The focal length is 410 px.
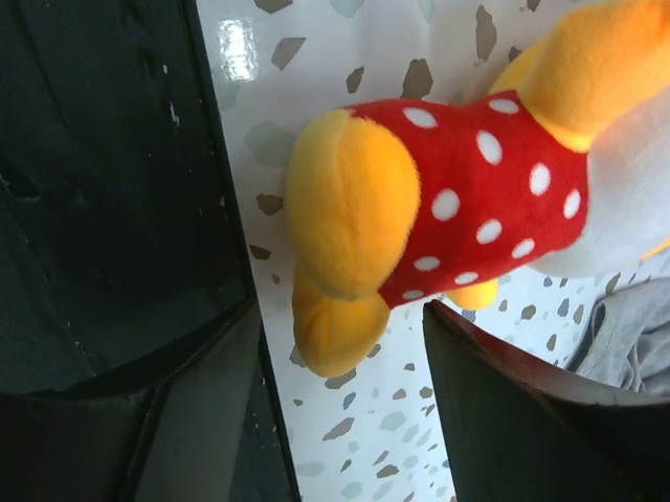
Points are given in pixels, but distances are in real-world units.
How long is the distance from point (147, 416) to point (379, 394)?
0.191 m

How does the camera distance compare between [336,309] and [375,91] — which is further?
[375,91]

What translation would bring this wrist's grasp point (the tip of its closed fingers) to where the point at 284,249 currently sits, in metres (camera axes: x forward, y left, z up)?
(0.020, 0.023, 0.021)

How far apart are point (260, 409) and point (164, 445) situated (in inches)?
5.25

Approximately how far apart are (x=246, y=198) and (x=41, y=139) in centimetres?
6.3

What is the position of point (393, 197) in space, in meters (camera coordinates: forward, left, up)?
(0.093, -0.011, 0.014)

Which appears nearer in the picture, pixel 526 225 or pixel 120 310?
pixel 526 225

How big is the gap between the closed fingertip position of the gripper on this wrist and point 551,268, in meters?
0.084

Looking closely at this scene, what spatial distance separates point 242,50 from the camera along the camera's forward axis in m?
0.132

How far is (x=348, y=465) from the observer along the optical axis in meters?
0.257

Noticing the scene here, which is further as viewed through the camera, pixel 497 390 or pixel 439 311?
pixel 439 311

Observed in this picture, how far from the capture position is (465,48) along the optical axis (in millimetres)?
170

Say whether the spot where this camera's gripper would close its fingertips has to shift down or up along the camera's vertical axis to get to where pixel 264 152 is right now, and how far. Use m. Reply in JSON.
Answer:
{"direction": "up", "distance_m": 0.056}

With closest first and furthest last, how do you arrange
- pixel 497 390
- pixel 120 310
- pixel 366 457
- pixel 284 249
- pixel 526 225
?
pixel 497 390
pixel 526 225
pixel 120 310
pixel 284 249
pixel 366 457

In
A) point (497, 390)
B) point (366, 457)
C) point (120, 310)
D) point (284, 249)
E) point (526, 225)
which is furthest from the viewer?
point (366, 457)

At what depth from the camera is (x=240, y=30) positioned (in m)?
0.129

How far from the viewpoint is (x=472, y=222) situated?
0.111m

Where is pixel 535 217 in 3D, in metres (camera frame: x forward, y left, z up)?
(0.119, -0.056, 0.012)

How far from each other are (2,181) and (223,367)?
0.081 meters

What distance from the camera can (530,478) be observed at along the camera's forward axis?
67mm

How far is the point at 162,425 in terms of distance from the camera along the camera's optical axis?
73 millimetres

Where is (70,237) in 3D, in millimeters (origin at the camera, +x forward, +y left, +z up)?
(127, 85, 6)

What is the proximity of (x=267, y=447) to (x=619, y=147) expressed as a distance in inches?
7.92

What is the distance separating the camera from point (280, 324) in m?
0.186

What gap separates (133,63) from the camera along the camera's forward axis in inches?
4.62

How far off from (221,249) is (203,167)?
3.2 cm

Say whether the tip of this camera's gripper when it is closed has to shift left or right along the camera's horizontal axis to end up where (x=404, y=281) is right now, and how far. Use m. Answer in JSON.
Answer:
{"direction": "right", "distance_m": 0.020}
